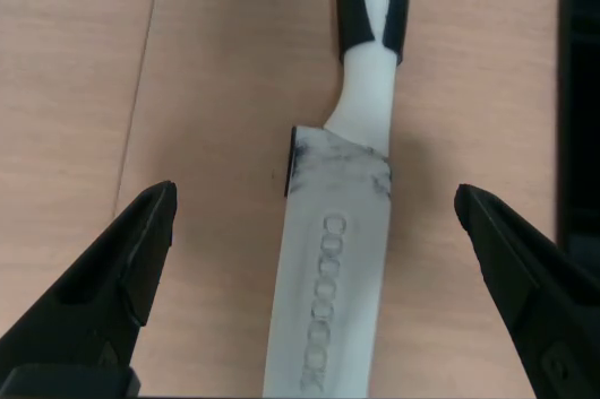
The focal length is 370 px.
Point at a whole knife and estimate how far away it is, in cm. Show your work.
Pixel: (332, 260)
Endpoints: (287, 193), (390, 205)
Size in pixels = √((390 − 287)² + (205 − 193)²) = 104 px
True size ≈ 4.7 cm
Depth = focal length × true size / size in pixels = 370 × 4.7 / 104 = 16.7 cm
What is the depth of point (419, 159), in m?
0.18
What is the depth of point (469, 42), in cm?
19.4
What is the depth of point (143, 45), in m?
0.19
